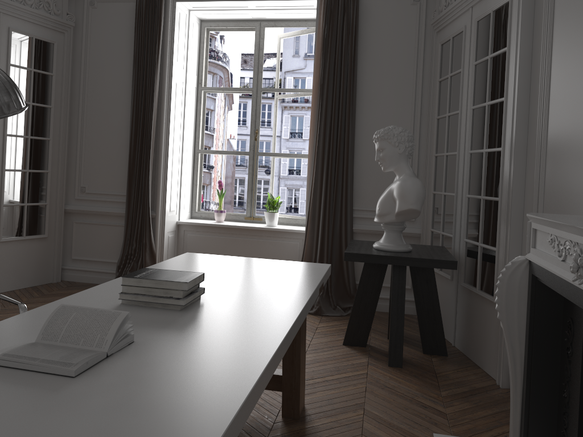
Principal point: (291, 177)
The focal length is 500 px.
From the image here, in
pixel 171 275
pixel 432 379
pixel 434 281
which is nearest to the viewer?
pixel 171 275

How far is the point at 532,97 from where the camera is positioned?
3.11 metres

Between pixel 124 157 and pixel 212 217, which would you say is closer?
pixel 124 157

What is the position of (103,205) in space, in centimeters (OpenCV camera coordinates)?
(-200, 30, 538)

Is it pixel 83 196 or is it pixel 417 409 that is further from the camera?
pixel 83 196

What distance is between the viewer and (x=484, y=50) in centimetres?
366

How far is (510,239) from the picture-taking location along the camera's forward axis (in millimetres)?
3131

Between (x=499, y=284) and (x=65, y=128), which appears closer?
(x=499, y=284)

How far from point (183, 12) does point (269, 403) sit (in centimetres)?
417

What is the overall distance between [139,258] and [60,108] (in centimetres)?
178

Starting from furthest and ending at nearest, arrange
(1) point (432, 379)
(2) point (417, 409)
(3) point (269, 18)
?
(3) point (269, 18), (1) point (432, 379), (2) point (417, 409)

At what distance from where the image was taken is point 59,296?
478 cm

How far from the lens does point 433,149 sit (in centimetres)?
450

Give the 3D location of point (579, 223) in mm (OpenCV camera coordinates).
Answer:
(1036, 164, 1808)

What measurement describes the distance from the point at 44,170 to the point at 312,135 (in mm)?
2771

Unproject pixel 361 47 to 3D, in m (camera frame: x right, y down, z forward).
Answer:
(0.68, -1.27, 4.89)

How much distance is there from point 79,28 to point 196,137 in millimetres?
1698

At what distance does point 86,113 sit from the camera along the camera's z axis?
542 centimetres

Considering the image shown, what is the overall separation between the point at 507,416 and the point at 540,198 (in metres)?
1.23

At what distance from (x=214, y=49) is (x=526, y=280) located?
7346 millimetres

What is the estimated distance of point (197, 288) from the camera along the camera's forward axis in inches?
78.4

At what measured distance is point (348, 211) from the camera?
4798 mm

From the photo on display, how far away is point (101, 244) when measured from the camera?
5372 millimetres
